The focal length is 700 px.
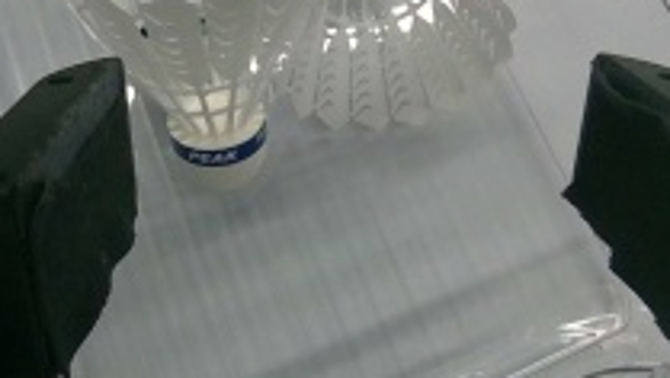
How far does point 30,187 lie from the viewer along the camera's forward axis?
0.074 meters

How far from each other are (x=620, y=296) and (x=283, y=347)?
0.328ft

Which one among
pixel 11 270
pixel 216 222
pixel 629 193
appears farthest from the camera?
pixel 216 222

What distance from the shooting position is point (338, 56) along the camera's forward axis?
0.208 m

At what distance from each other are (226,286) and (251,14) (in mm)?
88

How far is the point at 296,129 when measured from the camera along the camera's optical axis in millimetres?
209

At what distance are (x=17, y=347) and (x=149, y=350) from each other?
0.372 feet

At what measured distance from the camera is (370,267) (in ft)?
0.659

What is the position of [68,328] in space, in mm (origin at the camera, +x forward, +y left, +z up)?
(83, 32, -16)

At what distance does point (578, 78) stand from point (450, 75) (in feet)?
0.164

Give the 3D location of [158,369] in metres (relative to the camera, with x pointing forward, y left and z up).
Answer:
(0.186, 0.047, -0.047)

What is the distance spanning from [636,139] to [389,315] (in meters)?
0.115

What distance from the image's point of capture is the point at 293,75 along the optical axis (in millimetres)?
200

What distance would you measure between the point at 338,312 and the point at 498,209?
57 millimetres

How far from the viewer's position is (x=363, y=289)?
0.199m

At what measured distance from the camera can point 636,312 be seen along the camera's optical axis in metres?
0.210

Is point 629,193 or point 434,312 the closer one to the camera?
point 629,193

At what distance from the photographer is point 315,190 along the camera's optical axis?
0.671 feet

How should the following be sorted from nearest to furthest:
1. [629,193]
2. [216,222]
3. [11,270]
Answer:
[11,270] → [629,193] → [216,222]

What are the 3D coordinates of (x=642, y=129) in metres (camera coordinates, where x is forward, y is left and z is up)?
(0.092, -0.040, 0.008)

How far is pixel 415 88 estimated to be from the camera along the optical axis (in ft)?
0.692

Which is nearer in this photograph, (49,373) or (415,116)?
(49,373)

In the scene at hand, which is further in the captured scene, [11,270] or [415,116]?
[415,116]
